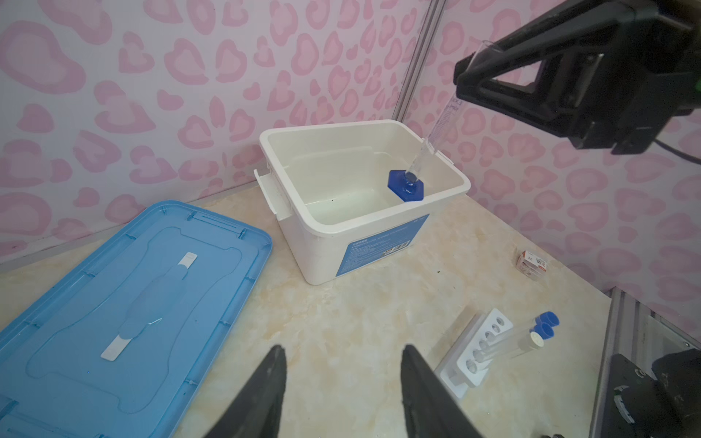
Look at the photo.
Hand placement for shoving the blue lid at (76, 388) toward the gripper: right or left side of it, from the camera's view?
left
If the robot kept only the right half of the image, would the blue lid at (76, 388) still be visible?
no
